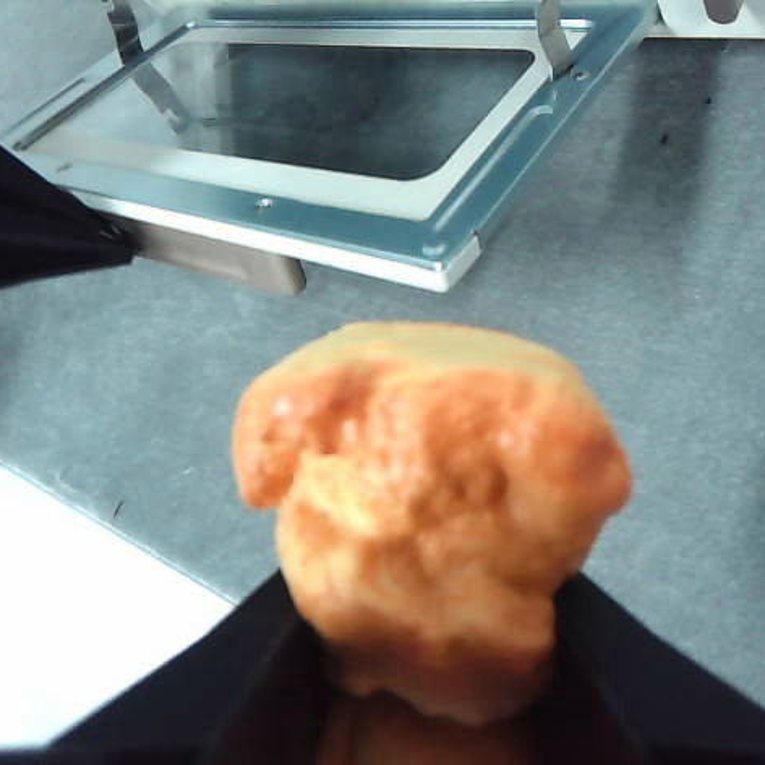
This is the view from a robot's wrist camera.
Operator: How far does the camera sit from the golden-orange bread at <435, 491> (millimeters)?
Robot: about 80 mm
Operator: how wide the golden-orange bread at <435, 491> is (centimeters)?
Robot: about 4.2 cm
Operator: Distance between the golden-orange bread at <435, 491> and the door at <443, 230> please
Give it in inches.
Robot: about 5.7 in
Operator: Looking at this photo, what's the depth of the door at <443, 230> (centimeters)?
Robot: about 21.3 cm
